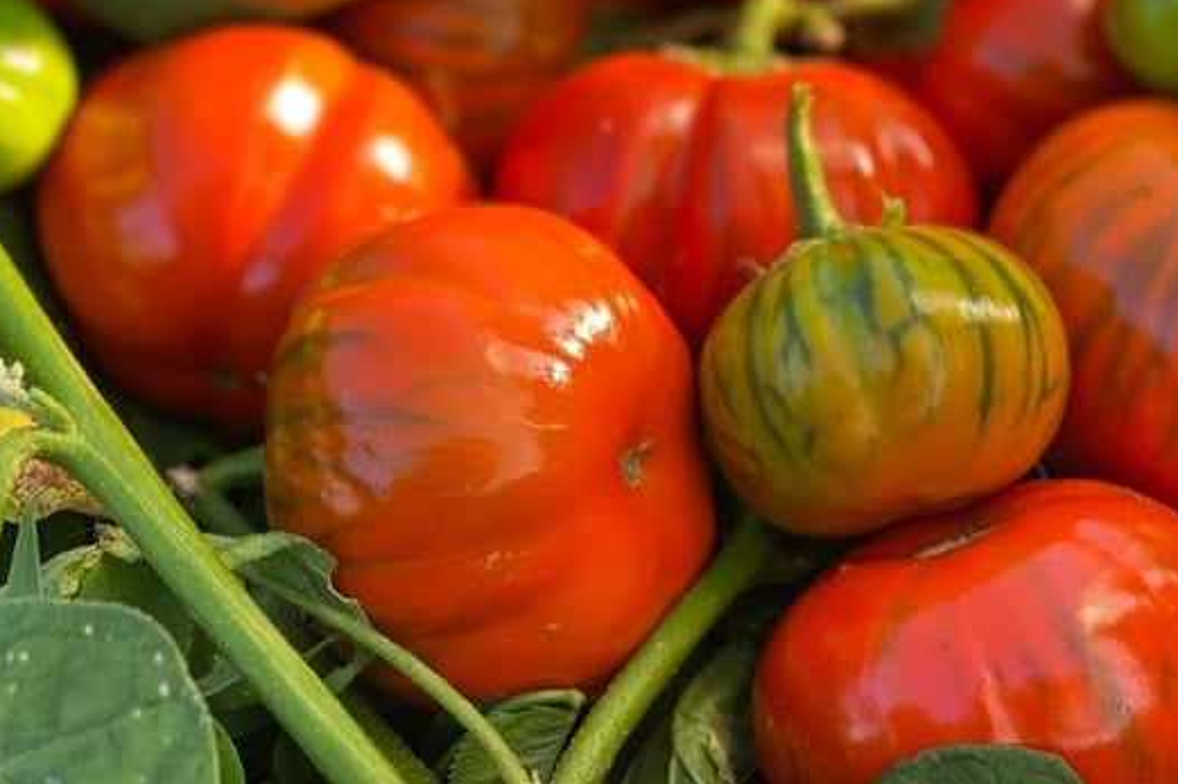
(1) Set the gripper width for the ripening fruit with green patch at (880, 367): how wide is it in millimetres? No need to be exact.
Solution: About 45 mm.
